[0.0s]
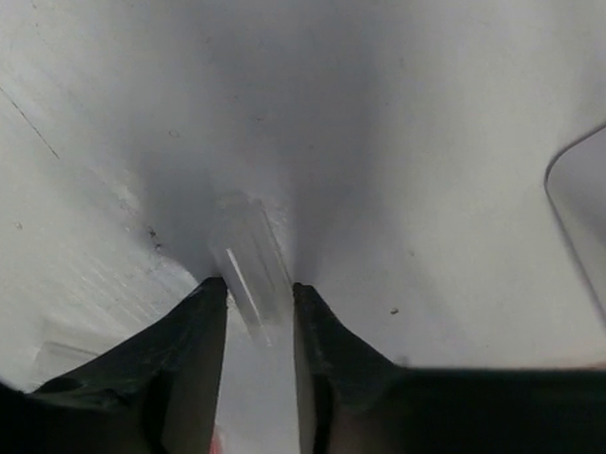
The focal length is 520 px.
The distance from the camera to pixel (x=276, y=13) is 11cm.
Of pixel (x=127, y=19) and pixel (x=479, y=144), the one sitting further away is pixel (x=479, y=144).
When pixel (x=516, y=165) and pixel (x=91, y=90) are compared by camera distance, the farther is pixel (x=516, y=165).
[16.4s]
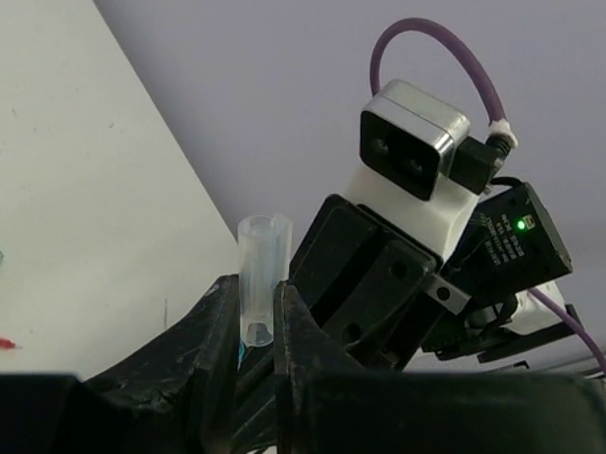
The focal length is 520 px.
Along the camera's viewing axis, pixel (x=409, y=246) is 23cm out.
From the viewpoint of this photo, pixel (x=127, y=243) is 65cm away.
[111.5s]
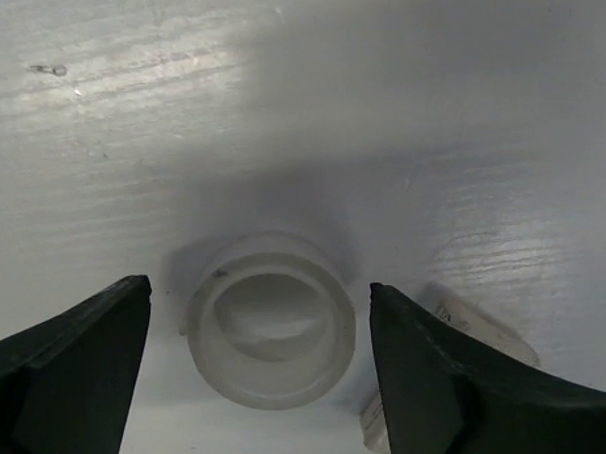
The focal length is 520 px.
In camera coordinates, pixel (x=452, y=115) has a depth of 15cm.
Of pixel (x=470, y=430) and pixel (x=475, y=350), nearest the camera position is pixel (x=470, y=430).
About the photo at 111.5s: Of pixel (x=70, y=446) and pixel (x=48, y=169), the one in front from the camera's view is pixel (x=70, y=446).
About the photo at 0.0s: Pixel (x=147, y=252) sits 14cm from the camera.
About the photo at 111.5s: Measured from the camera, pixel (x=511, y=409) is 6cm away.
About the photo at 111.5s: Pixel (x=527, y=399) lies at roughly 7cm from the camera.
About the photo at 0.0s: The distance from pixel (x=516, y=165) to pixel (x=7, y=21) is 13cm.
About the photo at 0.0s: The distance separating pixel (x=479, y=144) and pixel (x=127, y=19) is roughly 9cm.
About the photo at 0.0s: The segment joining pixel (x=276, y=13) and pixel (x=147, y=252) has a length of 7cm.
